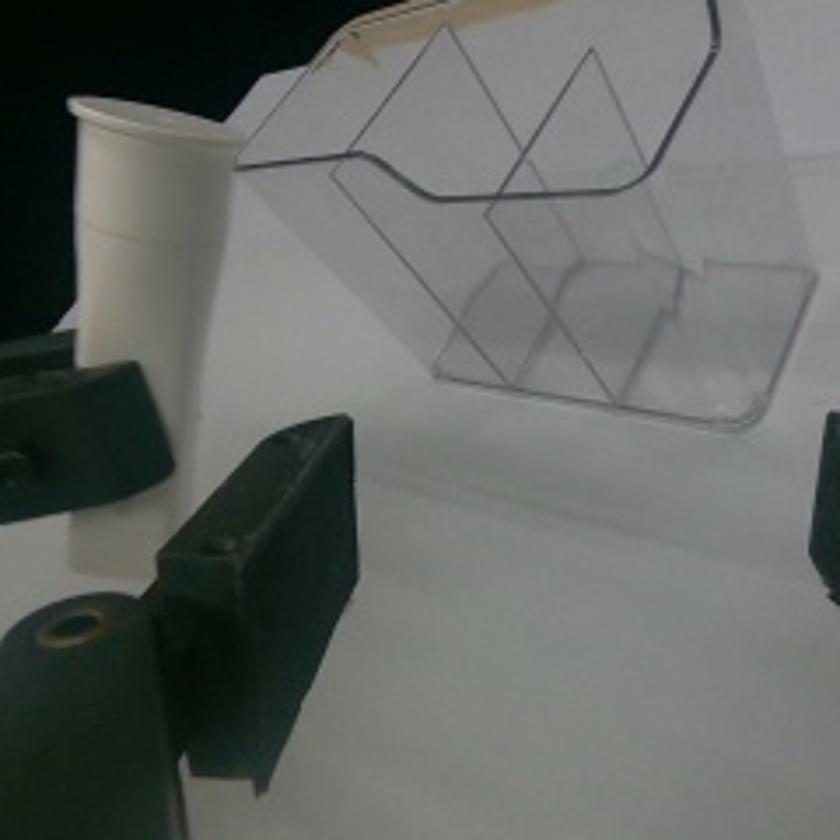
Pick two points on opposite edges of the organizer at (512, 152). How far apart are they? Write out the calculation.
True span ≈ 14.0 cm
Opposite edges: (278, 215), (799, 215)
Span in pixels = 799 - 278 = 521 px
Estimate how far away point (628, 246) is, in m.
0.156
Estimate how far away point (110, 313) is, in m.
0.129
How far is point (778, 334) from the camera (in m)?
0.203
